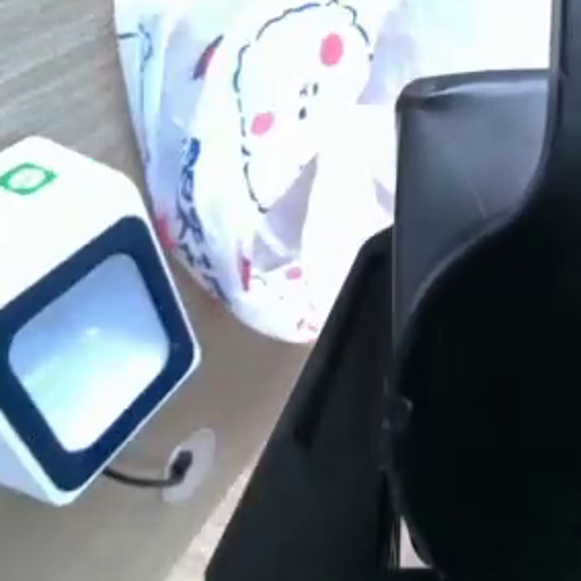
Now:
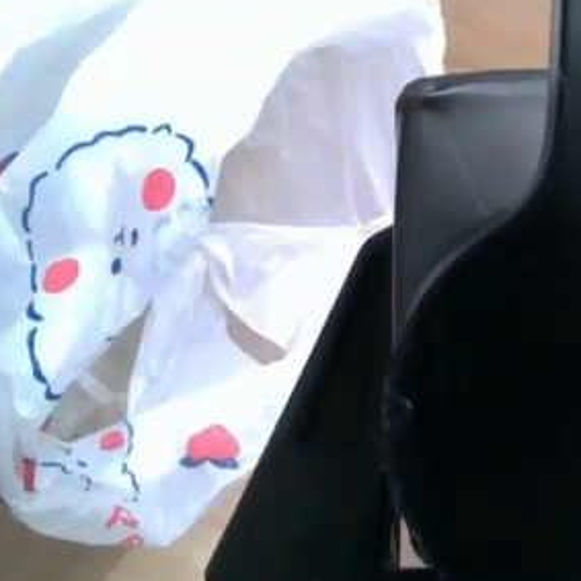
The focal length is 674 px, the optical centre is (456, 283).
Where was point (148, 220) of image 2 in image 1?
[325, 74]
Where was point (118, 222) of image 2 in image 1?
[302, 78]
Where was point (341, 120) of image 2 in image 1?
[469, 7]
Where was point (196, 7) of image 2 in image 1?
out of view
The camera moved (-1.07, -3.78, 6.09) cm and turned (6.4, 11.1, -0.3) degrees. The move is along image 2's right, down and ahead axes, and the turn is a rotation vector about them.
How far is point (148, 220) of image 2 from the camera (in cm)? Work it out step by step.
Match in image 1: (325, 74)
Lens distortion: small
With the camera's turn undone = (325, 74) rotated by (-6.4, -11.1, 0.3) degrees = (189, 144)
Disparity in y = 144 - 220 = -76 px
Pixels from centre = 144 - 283 = -139 px
Depth = (focal length * move down - pixels from centre * move ahead) / disparity = (674 * (-3.78) - (-139) * 6.09) / (-76) = (-2547.72 - (-846.51)) / (-76) = -1701.21 / (-76) = 22.4 cm
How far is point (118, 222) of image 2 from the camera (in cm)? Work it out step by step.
Match in image 1: (302, 78)
Lens distortion: small
With the camera's turn undone = (302, 78) rotated by (-6.4, -11.1, 0.3) degrees = (164, 146)
Disparity in y = 146 - 222 = -76 px
Pixels from centre = 146 - 283 = -137 px
Depth = (focal length * move down - pixels from centre * move ahead) / disparity = (674 * (-3.78) - (-137) * 6.09) / (-76) = (-2547.72 - (-834.33)) / (-76) = -1713.39 / (-76) = 22.5 cm
